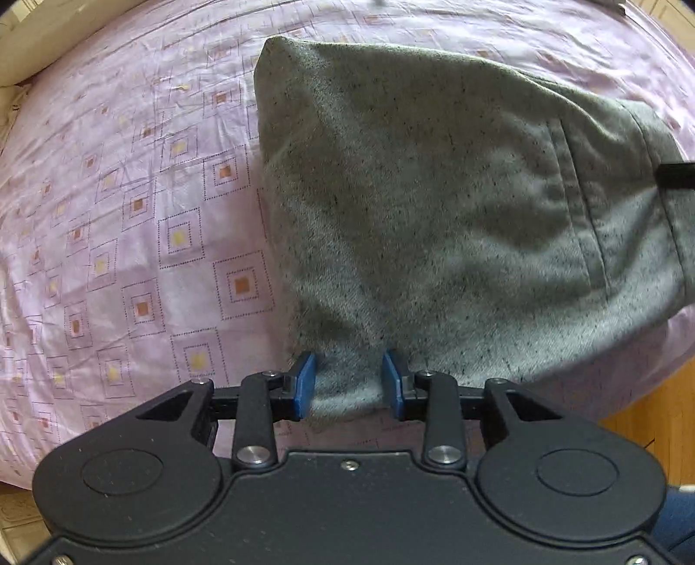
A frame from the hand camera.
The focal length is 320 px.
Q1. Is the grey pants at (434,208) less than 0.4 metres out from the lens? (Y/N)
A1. Y

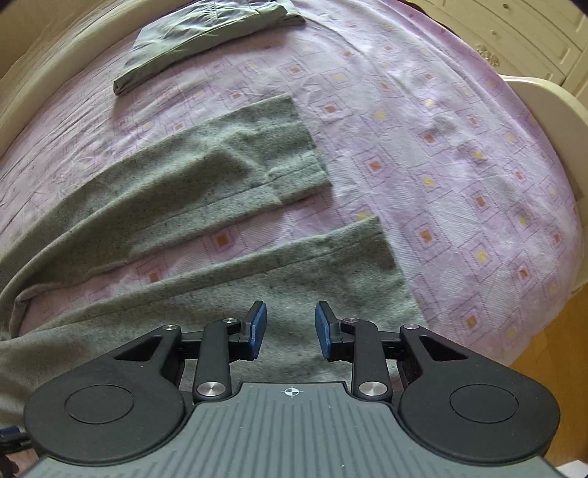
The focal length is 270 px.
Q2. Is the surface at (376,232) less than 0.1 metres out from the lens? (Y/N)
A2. N

